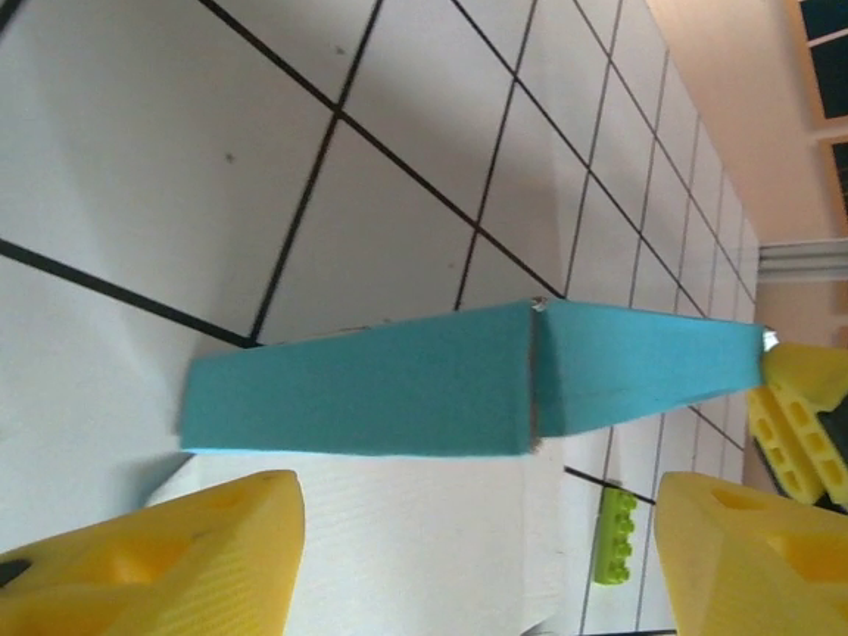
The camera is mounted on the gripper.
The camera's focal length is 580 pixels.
State the gripper-frame displacement from the fingertips to the brick at x=616, y=536. Round it. Reply in plain English.
Answer:
Move the gripper 10cm right, 27cm down and 22cm forward.
